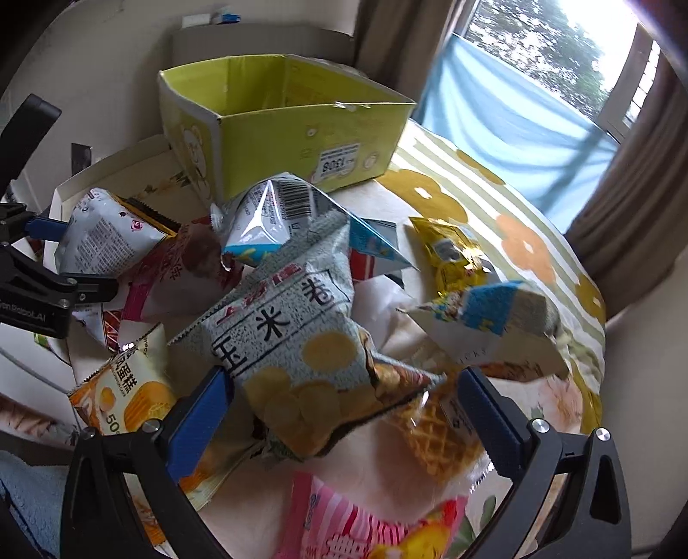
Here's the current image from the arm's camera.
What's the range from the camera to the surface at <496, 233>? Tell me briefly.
Around 67.9 cm.

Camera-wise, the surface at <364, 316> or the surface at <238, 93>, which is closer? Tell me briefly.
the surface at <364, 316>

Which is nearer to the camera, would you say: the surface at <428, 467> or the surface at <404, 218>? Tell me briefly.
The closer one is the surface at <428, 467>.

